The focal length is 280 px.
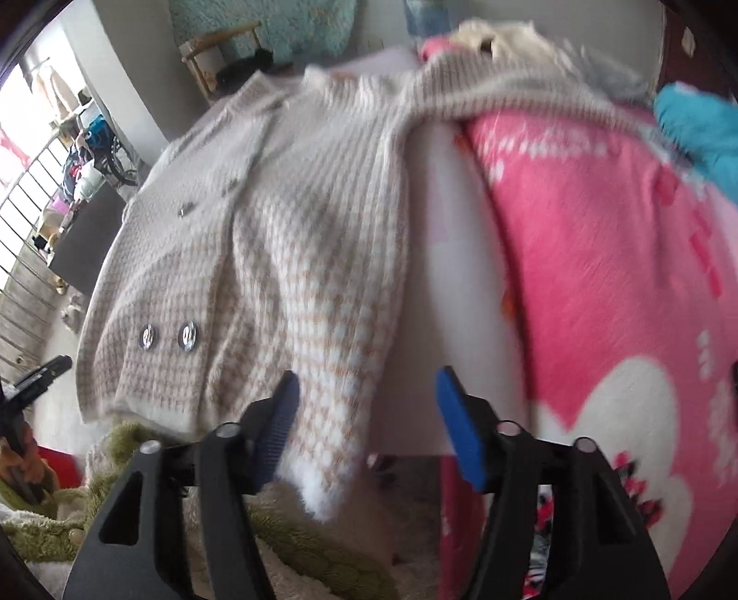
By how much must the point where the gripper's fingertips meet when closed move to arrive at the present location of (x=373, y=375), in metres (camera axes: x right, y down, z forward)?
(0.003, 0.007, 0.041)

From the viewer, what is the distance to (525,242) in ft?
0.675

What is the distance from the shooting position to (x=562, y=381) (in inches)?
5.85

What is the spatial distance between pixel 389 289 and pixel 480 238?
0.087 metres

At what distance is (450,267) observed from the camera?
0.203 m

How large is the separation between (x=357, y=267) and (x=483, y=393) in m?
0.125

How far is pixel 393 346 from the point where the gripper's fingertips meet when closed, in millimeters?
62

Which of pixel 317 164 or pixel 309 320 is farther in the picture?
pixel 317 164

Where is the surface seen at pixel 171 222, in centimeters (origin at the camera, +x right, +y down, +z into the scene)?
(-26.7, -11.3, 31.0)

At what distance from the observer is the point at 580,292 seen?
0.154m

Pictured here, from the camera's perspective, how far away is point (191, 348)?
21.4 cm

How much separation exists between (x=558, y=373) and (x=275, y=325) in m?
0.206

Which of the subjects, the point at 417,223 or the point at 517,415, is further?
the point at 417,223

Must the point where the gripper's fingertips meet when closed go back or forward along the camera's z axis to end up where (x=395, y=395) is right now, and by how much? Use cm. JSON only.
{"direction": "forward", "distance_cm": 4.6}

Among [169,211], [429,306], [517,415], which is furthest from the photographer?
[169,211]

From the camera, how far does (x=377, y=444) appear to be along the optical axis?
0.540 ft

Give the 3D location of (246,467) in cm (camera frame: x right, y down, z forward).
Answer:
(-3.2, 4.3, 6.2)

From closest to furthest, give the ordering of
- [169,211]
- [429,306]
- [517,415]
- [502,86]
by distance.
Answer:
[517,415] < [429,306] < [502,86] < [169,211]

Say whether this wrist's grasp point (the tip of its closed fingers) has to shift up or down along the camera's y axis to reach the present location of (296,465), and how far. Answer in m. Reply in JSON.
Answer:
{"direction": "down", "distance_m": 0.072}

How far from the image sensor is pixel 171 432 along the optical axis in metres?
0.188

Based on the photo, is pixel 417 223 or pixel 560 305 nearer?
pixel 560 305

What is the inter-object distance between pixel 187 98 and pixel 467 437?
2.128m

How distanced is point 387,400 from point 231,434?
0.395ft

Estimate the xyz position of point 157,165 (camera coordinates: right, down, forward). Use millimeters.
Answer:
(-420, -281, 404)

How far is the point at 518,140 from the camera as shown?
0.236 metres

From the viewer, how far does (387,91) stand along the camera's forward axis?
0.333 meters

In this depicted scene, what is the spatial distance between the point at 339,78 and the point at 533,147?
1.269ft
